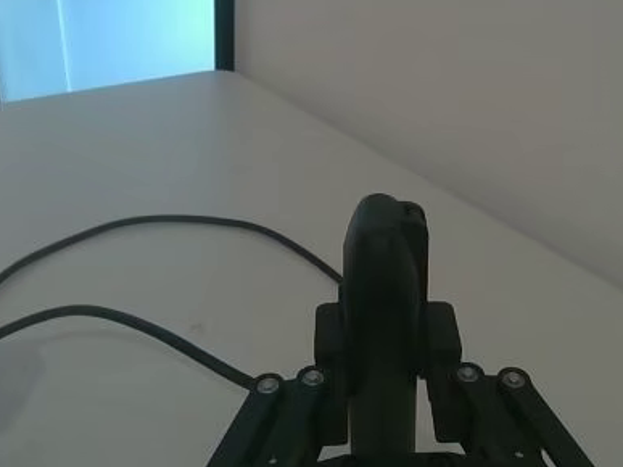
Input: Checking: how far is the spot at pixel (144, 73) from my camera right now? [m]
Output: Depth: 1.028 meters.
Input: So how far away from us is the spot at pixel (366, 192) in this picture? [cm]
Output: Somewhere near 49.8 centimeters.
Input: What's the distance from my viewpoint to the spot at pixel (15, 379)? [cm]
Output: Depth: 31.0 centimeters.
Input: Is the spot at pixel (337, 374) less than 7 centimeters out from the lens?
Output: No.
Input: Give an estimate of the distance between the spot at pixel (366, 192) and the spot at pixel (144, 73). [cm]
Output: It comes to 65.7 centimeters.
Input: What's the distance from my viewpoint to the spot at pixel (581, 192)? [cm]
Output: Close to 43.6 centimeters.
